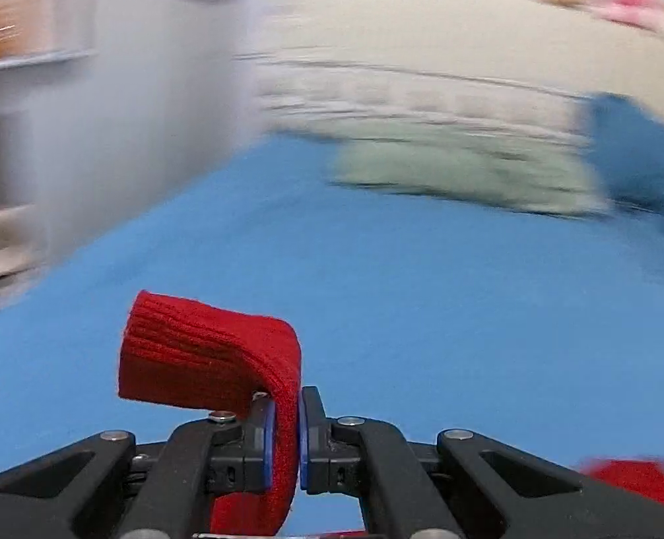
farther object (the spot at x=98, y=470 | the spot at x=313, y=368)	spot at x=313, y=368
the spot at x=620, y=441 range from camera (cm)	40.7
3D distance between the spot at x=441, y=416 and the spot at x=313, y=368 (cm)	13.8
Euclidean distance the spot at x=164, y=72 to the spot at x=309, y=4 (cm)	58.7
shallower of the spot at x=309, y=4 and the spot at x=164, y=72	spot at x=164, y=72
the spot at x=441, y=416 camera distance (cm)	43.4
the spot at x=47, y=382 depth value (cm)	40.4
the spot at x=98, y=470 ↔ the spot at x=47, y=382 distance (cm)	40.6
